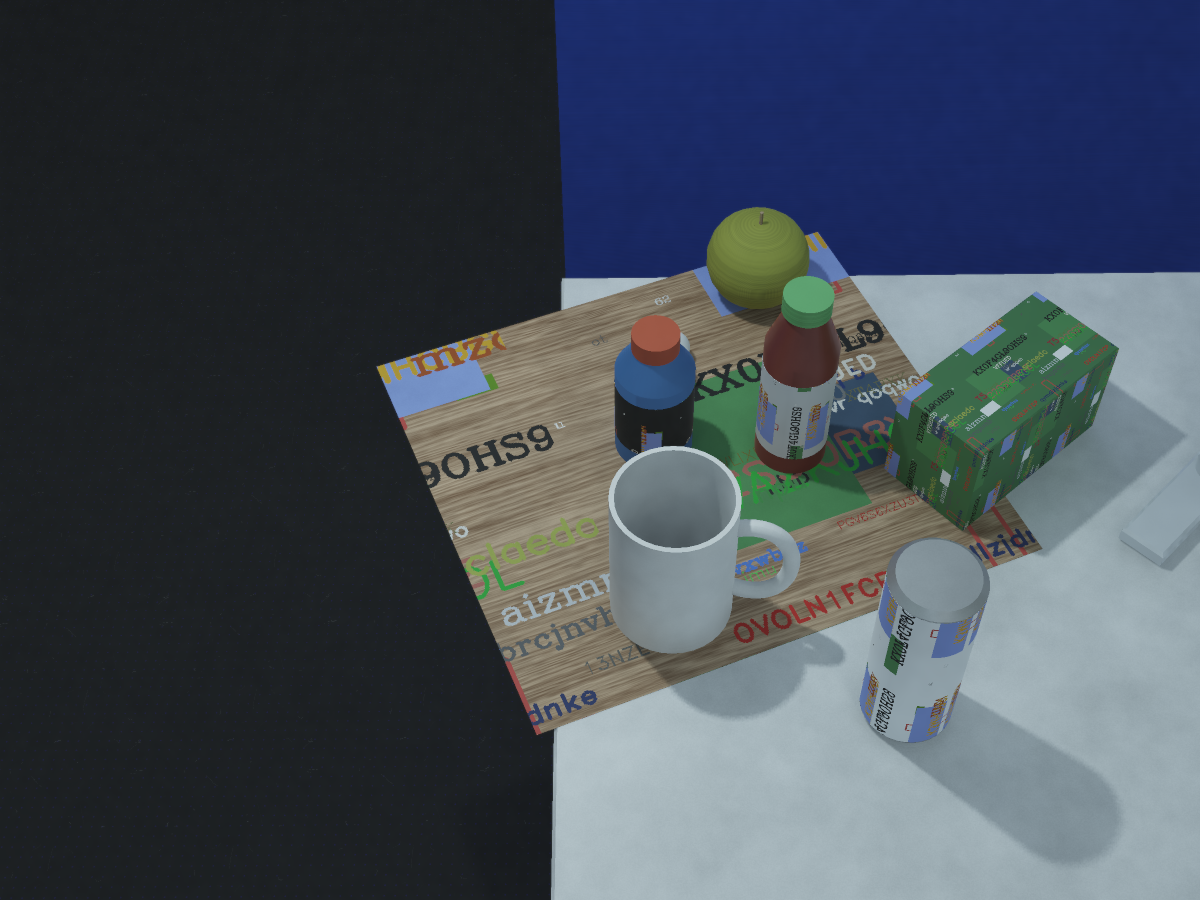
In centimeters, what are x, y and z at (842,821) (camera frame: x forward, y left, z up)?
(90.3, -13.4, -20.5)

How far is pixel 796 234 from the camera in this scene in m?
1.11

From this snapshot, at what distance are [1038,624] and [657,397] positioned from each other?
0.27 m

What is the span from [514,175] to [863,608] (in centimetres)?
132.0

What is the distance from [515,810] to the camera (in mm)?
1617

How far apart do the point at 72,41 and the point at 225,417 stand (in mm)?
786

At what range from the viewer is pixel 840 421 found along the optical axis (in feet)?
3.54

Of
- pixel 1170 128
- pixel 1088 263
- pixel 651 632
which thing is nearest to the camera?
pixel 651 632

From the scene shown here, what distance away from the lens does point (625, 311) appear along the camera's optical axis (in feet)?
3.75

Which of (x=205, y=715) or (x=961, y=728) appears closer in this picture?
(x=961, y=728)

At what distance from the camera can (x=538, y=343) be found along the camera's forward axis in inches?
44.36

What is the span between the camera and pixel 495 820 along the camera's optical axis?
5.284ft

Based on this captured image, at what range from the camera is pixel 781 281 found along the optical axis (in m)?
1.10

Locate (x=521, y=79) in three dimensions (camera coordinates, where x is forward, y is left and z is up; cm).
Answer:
(231.9, 11.1, 52.5)

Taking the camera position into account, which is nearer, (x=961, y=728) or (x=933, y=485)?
(x=961, y=728)

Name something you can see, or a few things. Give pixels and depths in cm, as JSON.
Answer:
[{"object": "mug", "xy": [687, 579], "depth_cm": 91.1}, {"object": "bottle", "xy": [798, 378], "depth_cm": 98.1}]

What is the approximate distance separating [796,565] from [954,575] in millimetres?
116

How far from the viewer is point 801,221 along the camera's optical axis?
1562 mm
